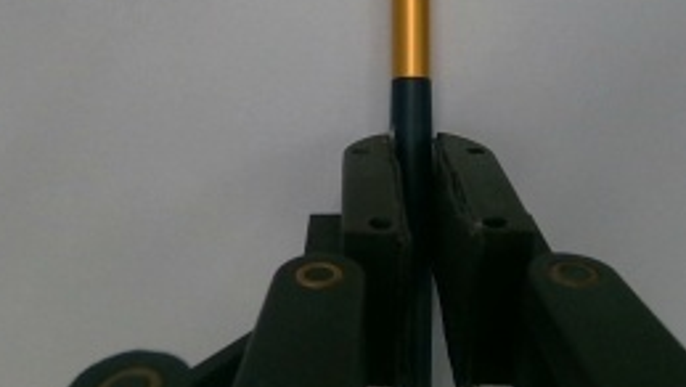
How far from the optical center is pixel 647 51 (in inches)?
4.24

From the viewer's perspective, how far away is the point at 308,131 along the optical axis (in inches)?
4.41

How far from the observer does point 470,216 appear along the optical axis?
0.074 m

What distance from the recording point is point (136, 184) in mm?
114

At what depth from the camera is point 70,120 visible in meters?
0.114

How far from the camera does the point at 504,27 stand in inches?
4.29

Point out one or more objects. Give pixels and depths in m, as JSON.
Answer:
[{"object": "paintbrush", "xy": [409, 3], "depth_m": 0.104}]

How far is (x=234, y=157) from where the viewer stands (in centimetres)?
11.3

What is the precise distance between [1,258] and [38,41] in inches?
1.74

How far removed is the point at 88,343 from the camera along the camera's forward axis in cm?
11.6

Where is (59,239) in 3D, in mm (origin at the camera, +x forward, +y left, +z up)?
(115, 56, -9)

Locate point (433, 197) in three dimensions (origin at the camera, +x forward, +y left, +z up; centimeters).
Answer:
(9.2, -1.5, 0.0)

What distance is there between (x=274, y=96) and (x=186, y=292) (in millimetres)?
42

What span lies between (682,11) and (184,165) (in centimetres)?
10.2

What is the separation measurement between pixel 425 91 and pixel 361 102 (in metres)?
0.014
